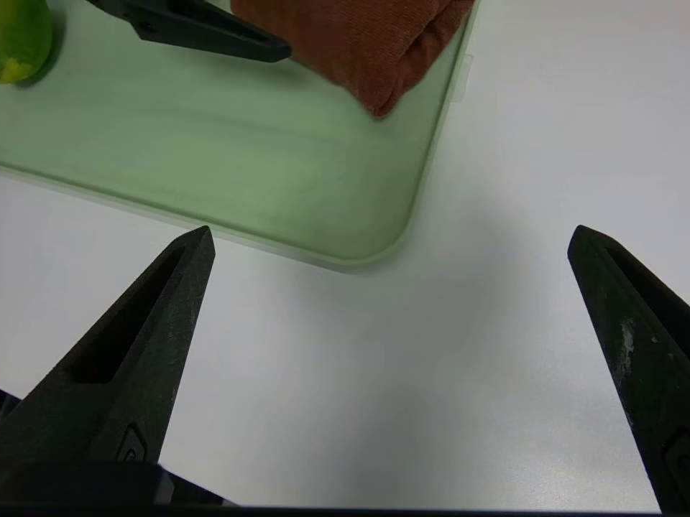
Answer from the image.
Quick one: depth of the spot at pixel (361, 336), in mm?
256mm

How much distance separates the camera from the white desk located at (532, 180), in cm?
24.8cm

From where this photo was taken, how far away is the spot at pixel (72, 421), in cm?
6.6cm

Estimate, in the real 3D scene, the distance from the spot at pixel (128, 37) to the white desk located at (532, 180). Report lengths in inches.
11.9in

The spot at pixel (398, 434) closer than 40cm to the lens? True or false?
true

